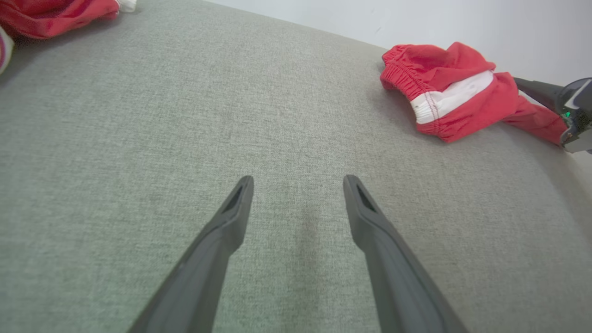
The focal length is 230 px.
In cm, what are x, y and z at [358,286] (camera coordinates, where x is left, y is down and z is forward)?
(-3.4, 6.6, 11.8)

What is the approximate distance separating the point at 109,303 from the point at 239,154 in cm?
9.3

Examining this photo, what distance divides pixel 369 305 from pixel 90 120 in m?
0.19

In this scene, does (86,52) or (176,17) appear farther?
(176,17)

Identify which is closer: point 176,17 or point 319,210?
point 319,210

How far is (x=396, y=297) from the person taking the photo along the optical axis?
0.06 meters

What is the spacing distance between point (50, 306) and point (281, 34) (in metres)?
0.30

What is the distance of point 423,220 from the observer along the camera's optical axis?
152mm

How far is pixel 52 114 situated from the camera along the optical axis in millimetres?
128

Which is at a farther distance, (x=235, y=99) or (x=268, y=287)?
(x=235, y=99)

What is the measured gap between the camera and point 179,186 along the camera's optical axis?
12.3 centimetres

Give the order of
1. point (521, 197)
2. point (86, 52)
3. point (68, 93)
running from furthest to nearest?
point (521, 197)
point (86, 52)
point (68, 93)

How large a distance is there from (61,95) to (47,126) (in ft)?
0.09

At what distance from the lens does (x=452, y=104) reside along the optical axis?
0.601 ft

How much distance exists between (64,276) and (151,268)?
0.113 feet

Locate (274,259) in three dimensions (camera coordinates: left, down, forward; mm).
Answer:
(10, 50, 116)

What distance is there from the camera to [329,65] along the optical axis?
244 millimetres

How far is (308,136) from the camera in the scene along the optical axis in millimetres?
167

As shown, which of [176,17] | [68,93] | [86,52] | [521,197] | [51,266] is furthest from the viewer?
[176,17]

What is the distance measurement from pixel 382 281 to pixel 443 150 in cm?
18.0

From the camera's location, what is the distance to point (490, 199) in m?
0.18

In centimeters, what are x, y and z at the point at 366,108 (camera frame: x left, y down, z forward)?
(-6.5, -4.8, 20.7)

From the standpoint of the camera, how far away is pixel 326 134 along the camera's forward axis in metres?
0.17
